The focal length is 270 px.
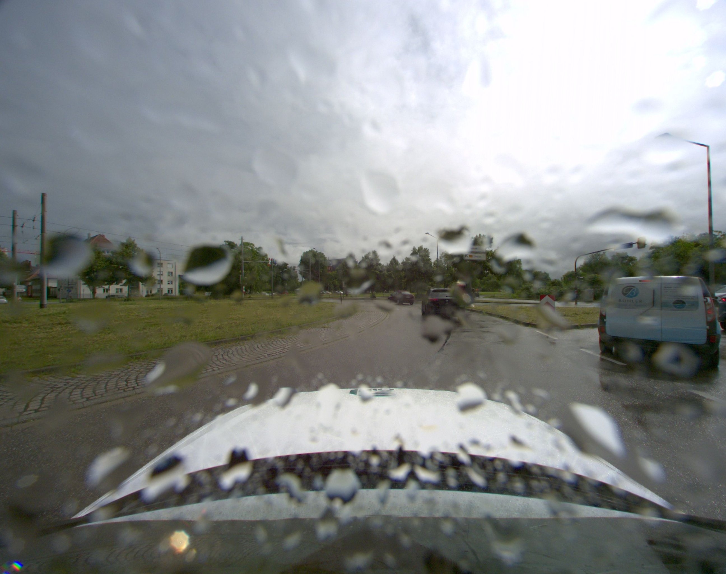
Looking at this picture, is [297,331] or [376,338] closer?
[376,338]

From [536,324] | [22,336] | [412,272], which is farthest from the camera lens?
[412,272]

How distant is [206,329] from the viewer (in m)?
8.24

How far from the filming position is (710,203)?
15.5 meters

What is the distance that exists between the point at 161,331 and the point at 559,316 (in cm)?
1543

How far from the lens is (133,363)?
195 inches

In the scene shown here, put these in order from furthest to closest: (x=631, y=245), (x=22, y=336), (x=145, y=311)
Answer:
(x=631, y=245)
(x=145, y=311)
(x=22, y=336)

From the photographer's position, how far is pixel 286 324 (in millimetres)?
9306

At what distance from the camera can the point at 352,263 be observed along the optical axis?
65.2 metres

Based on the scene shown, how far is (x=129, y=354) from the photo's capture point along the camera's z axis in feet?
17.5

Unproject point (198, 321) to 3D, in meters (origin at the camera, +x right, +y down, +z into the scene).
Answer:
(-6.18, 1.31, 9.87)

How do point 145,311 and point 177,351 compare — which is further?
point 145,311

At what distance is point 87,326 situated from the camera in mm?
8604

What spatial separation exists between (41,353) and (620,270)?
48.7m

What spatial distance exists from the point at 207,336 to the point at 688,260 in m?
46.6

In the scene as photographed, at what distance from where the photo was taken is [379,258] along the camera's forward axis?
54.2 meters

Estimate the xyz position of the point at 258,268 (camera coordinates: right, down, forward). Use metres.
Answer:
(-25.68, -3.98, 63.86)

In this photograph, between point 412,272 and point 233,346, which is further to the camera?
point 412,272

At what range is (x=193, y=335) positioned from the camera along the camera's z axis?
23.3 ft

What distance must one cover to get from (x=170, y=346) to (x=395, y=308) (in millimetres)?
15313

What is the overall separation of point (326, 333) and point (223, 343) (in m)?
3.04

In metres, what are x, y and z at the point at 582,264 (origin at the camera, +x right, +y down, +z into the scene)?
(8.04, -0.77, 10.19)

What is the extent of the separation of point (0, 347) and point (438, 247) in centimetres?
2121
